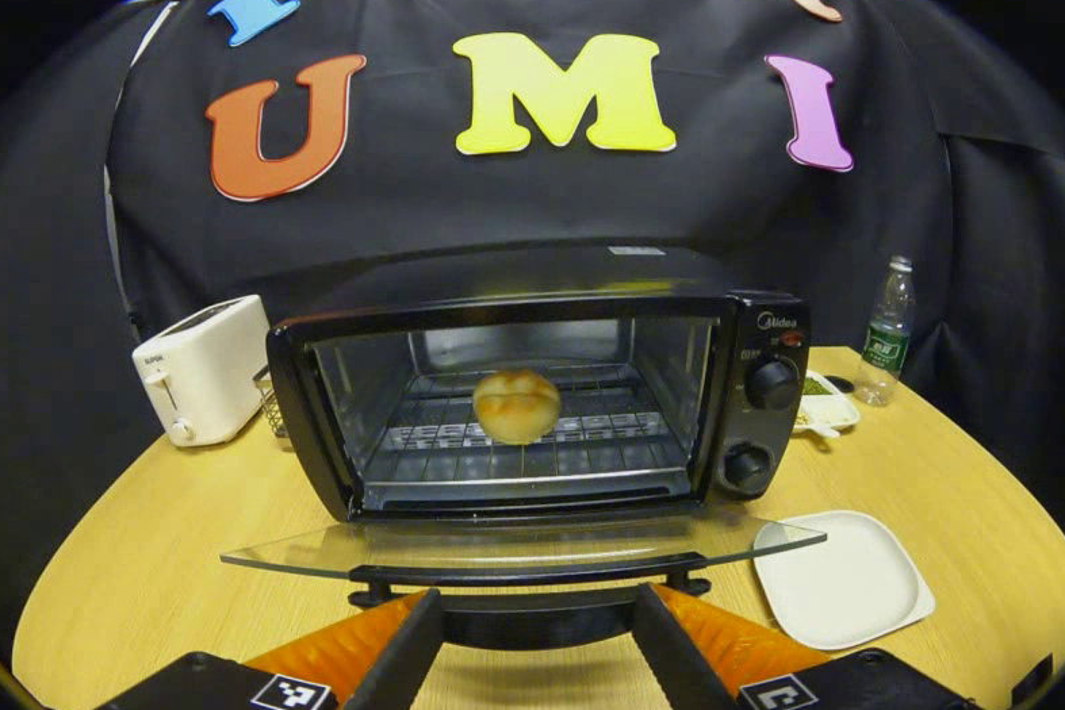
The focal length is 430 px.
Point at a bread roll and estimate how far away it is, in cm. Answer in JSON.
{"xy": [516, 399], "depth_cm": 31.4}
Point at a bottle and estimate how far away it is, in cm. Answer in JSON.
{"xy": [895, 304], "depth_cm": 36.1}
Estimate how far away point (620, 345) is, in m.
0.452
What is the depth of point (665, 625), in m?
0.109
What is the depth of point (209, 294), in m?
0.549
